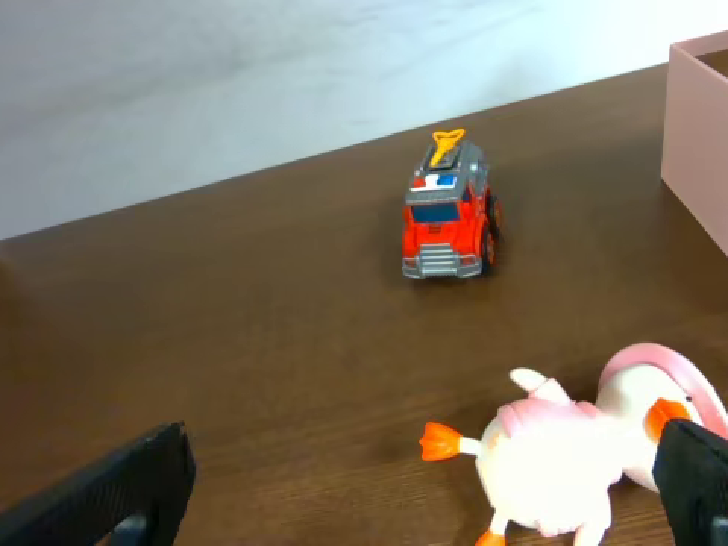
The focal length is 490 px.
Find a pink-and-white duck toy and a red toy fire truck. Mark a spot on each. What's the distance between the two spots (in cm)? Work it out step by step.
Pink-and-white duck toy: at (558, 446), depth ≈ 19.2 cm
Red toy fire truck: at (451, 214), depth ≈ 32.3 cm
Offset in the image plane ≈ 11.2 cm
Depth offset = 32.3 - 19.2 = 13.1 cm
Total distance = √(offset in the image plane² + depth offset²) = √(11.2² + 13.1²) = 17.2 cm
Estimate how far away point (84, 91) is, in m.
0.54
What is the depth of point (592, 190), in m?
0.40
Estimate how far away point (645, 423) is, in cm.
19.2
